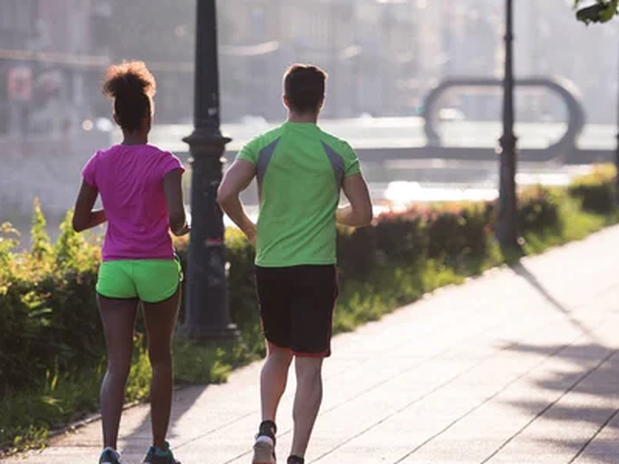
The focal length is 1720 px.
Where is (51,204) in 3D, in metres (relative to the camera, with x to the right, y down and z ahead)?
(-8.23, -0.89, 54.94)

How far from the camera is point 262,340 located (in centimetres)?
1133

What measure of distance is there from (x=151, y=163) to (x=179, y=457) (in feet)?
5.08

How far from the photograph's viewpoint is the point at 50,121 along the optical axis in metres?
77.9

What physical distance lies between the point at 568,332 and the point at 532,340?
0.65 metres

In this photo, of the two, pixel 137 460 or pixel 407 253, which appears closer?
pixel 137 460

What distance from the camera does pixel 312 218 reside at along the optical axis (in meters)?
6.37

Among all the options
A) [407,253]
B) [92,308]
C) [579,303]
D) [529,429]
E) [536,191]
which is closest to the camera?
[529,429]

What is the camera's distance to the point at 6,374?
346 inches

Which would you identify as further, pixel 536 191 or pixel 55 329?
pixel 536 191

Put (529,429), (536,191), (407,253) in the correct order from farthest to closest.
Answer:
(536,191)
(407,253)
(529,429)

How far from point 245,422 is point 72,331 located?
1.72 m

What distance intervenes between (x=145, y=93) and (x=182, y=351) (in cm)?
405

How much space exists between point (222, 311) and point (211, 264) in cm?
35

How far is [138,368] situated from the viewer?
9.68m

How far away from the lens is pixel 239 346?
10951 mm

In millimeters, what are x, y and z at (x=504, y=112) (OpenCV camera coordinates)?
(2545, -1555, 22321)

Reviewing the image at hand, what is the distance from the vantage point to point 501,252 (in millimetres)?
20805

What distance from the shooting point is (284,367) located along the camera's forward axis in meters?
6.64

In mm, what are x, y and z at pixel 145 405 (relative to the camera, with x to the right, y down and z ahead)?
(-859, 908, 8961)

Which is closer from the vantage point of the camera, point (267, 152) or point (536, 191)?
point (267, 152)

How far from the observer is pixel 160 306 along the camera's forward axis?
660 cm

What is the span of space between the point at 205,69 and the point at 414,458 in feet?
14.8
